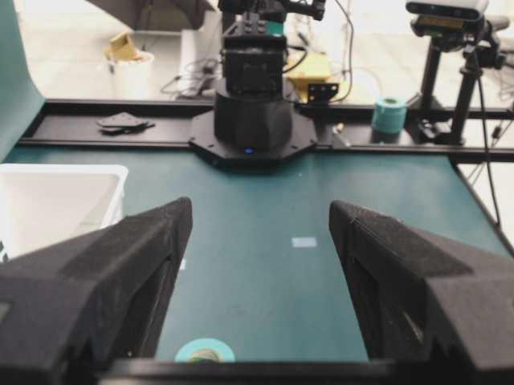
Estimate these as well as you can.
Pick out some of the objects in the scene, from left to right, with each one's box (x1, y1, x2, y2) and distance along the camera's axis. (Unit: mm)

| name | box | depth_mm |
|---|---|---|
| white plastic bin | [0, 164, 128, 259] | 533 |
| teal tape roll | [175, 338, 235, 363] | 474 |
| teal tape roll | [373, 98, 407, 134] | 899 |

